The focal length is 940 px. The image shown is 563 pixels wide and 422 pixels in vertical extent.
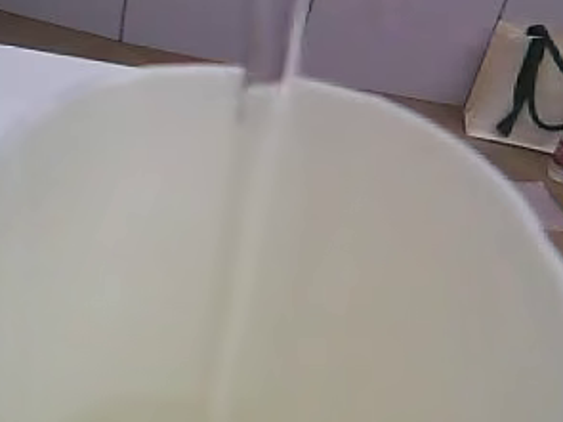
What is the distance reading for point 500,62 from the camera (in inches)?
82.35

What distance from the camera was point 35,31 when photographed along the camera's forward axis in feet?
6.615

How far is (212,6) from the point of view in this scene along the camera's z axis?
2017 mm

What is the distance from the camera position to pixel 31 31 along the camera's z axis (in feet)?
6.600

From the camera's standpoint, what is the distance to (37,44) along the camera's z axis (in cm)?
197.0

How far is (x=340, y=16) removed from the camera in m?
2.068

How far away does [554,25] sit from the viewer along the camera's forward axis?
210.6 cm

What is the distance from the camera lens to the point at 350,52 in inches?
83.47

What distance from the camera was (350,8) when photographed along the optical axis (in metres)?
2.056
